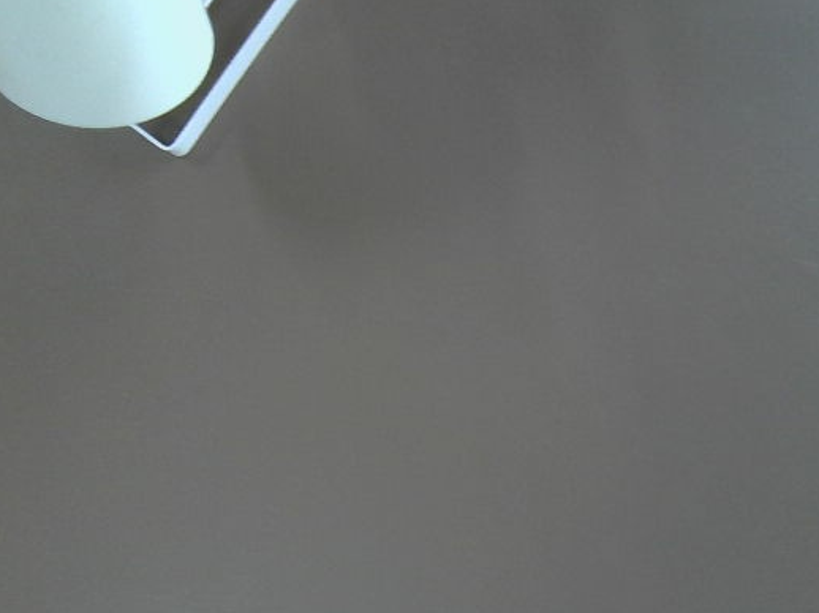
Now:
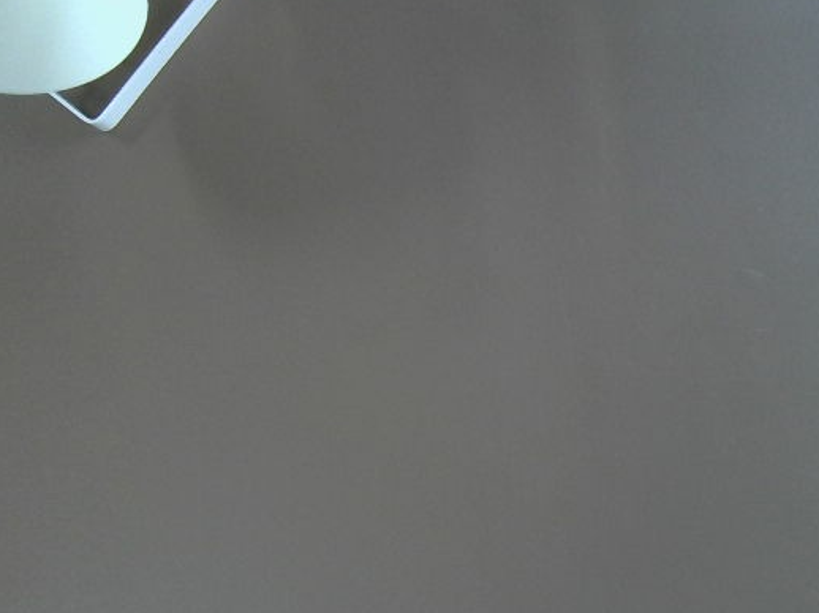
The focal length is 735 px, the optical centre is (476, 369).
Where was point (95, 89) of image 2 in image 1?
[171, 118]
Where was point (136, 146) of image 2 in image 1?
[208, 168]
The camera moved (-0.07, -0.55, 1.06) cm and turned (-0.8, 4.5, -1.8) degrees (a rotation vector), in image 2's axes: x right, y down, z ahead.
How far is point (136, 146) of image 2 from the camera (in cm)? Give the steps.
Same point in image 1: (208, 168)
Lens distortion: small
Corrected for the turn = (208, 168) rotated by (0.8, -4.5, 1.8) degrees = (146, 141)
Shift in x = 146 - 136 = 10 px
Pixels from centre = 146 - 476 = -330 px
Depth = (focal length × move right - pixels from centre × move ahead) / shift = (735 × (-0.07) - (-330) × 1.06) / 10 = (-51.45 - (-349.8)) / 10 = 298.35 / 10 = 29.8 cm
